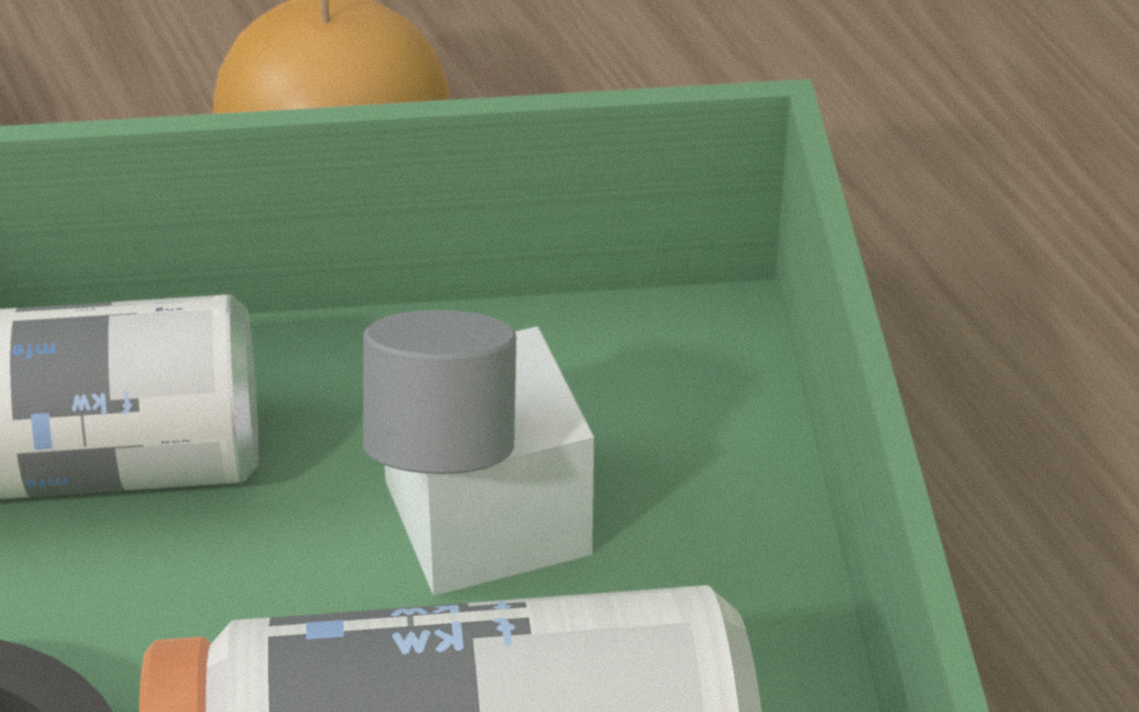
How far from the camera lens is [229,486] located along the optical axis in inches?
28.77

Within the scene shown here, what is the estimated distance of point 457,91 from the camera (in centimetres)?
87.2

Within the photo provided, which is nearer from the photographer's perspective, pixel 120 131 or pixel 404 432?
pixel 404 432

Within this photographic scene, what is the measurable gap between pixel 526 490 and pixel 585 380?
85 mm

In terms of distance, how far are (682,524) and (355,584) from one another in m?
0.094

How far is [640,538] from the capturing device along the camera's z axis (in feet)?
2.350

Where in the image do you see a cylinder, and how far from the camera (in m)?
[440, 392], 0.640 m

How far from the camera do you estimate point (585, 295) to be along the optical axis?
0.791 metres

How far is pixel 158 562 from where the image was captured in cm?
70.9

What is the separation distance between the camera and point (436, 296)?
787 mm

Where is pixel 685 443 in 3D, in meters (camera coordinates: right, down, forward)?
(0.034, 0.026, 0.744)

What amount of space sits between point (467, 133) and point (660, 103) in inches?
2.25

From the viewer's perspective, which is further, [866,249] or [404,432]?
[866,249]

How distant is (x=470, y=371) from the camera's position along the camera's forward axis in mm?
640

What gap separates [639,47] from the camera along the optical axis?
89.1cm

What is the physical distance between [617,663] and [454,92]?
34.1cm

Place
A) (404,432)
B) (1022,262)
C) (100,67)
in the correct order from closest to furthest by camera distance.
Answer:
(404,432)
(1022,262)
(100,67)

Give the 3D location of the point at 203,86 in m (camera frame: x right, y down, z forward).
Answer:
(-0.125, -0.092, 0.873)
